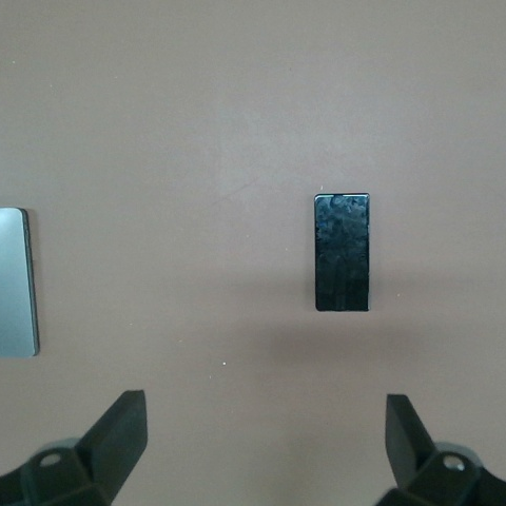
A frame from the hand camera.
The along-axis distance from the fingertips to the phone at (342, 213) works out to 15.0 inches.
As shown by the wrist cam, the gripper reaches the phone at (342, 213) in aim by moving up.
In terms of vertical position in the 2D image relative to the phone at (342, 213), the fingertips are further down.
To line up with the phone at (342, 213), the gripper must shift right.
